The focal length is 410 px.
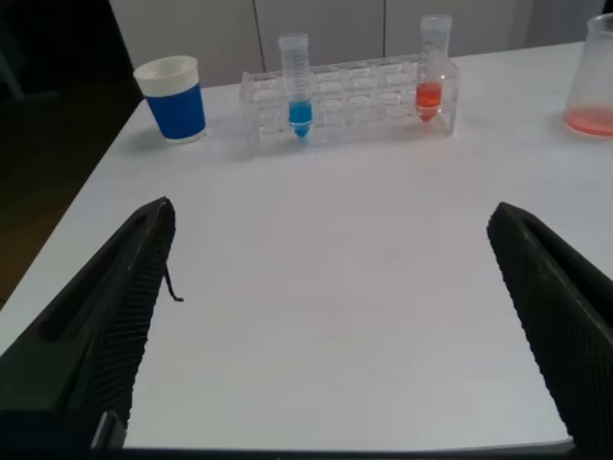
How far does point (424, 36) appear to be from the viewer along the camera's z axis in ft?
1.396

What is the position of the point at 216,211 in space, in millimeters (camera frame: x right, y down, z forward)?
(-91, -19, 412)

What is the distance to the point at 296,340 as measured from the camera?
0.291 m

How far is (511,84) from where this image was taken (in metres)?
0.561

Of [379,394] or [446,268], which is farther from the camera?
[446,268]

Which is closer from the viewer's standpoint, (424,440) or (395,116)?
(424,440)

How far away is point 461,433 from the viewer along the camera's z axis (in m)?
0.235

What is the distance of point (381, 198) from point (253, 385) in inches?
8.44

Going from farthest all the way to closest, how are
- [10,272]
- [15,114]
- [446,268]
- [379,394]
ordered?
[15,114], [10,272], [446,268], [379,394]

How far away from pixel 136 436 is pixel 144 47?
121.7 centimetres

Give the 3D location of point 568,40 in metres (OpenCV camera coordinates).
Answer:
(0.769, -0.557, 1.225)

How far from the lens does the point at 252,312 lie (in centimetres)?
31.4

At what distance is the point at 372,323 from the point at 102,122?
269.4cm

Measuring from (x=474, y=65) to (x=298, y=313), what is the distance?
1.668ft

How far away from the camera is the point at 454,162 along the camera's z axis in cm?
43.4

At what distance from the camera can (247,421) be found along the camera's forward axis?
252 mm

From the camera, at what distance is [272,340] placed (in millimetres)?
293

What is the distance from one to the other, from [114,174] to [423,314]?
1.274 ft

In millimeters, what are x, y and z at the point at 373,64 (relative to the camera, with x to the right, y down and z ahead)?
(79, -195, 489)

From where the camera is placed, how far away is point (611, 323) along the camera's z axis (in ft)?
0.267

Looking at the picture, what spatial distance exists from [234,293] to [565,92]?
1.603 ft

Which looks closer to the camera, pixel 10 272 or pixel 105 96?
pixel 10 272

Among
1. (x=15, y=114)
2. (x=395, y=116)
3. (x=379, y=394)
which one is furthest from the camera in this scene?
(x=15, y=114)
